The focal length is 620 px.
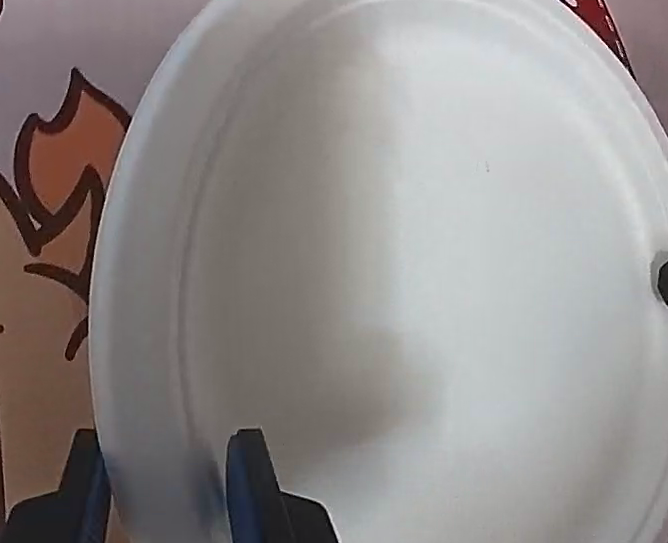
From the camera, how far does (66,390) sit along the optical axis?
0.13 m

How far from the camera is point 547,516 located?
0.584ft

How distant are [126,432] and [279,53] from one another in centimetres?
9.1

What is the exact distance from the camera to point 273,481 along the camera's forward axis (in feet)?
0.33

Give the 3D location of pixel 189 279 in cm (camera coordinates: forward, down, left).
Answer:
(12.4, 0.2, 3.0)

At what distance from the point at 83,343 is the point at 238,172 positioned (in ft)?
0.18

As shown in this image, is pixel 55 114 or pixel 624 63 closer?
pixel 55 114

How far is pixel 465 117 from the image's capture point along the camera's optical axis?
6.97 inches

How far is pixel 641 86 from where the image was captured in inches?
10.85

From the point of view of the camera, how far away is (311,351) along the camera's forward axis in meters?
0.15

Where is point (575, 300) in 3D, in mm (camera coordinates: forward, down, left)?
(195, 9, -82)

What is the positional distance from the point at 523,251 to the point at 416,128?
51 mm

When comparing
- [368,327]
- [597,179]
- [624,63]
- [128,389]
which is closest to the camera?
[128,389]

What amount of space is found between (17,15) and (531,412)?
18.7 cm

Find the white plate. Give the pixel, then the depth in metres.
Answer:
(406, 257), 0.163 metres

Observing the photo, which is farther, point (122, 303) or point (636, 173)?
point (636, 173)

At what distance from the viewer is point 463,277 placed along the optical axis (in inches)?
6.79

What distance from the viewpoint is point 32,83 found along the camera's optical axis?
13.7 cm
